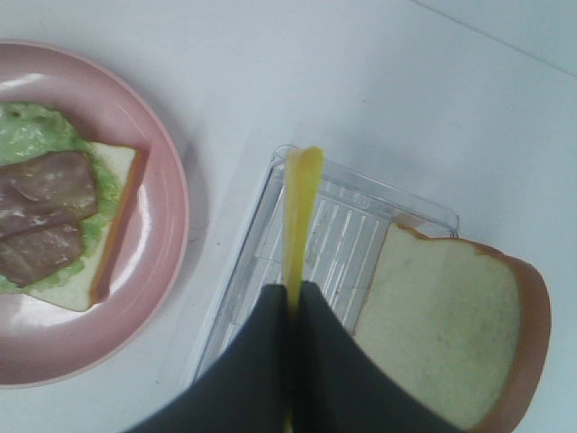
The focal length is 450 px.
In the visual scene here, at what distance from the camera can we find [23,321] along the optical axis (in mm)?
294

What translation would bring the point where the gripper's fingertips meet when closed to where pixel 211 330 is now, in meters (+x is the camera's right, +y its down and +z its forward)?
(-0.055, 0.060, 0.198)

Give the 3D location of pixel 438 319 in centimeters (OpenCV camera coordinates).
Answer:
(8.4, 6.7, 25.4)

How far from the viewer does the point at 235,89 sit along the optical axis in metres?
0.32

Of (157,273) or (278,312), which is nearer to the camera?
(278,312)

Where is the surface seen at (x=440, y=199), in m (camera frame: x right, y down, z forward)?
(0.116, -0.001, 0.347)

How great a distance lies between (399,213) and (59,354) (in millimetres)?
252

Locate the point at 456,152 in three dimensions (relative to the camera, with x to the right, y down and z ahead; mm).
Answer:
(129, -38, 349)

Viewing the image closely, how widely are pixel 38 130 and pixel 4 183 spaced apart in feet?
0.12

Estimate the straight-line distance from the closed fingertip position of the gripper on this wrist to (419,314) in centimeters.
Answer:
17.3

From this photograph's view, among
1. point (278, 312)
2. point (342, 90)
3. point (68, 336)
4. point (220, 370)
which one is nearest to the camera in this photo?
point (220, 370)

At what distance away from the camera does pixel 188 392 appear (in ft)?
0.23

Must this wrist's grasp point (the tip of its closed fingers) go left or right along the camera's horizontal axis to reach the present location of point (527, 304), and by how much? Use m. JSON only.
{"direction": "right", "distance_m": 0.112}

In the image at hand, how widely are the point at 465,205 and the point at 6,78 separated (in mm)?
332

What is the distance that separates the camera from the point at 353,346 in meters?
0.09

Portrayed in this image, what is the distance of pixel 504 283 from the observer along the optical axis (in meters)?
0.22

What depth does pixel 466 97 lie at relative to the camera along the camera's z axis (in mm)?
351

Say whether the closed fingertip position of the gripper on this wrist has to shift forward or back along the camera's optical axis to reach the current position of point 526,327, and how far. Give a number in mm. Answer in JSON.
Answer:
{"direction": "forward", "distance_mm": 89}

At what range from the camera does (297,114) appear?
1.081 ft

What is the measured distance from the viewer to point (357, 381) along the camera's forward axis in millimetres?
75

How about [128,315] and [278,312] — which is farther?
[128,315]

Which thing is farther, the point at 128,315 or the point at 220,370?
the point at 128,315

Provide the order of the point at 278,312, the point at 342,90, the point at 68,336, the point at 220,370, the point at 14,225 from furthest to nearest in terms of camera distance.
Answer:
the point at 342,90 > the point at 68,336 > the point at 14,225 > the point at 278,312 > the point at 220,370

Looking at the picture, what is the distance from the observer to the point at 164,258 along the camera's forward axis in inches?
11.88

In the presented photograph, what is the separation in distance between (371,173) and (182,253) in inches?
5.91

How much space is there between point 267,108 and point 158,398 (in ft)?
0.71

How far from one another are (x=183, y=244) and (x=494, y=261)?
7.07 inches
